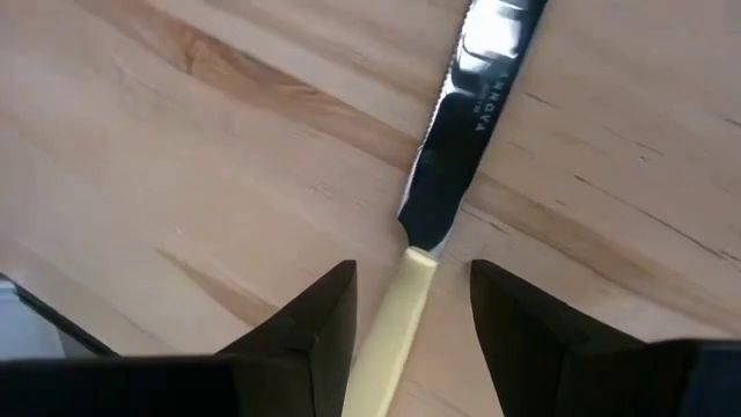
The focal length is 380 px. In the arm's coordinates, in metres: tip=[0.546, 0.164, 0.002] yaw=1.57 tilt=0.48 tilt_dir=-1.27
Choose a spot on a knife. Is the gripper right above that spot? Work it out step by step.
Knife: at (446, 187)
Going straight down, the gripper lands at: (414, 273)
Error right in the image ≈ 0.008 m
Error up in the image ≈ 0.031 m
Image right, in the arm's axes = (cos(yaw), sin(yaw)) = (cos(1.57), sin(1.57)) = (0.001, 1.000)
Image up, in the arm's axes = (-sin(yaw), cos(yaw)) = (-1.000, 0.001)
Move = error right × image right + error up × image up = 0.008 × (0.001, 1.000) + 0.031 × (-1.000, 0.001) = (-0.031, 0.008) m
Goal = tip + move = (0.546, 0.164) + (-0.031, 0.008) = (0.515, 0.172) m
Length of the move = √((-0.031)² + 0.008²) = 0.032 m
Lined up (within 0.02 m)? 0.032 ≥ 0.02, so no
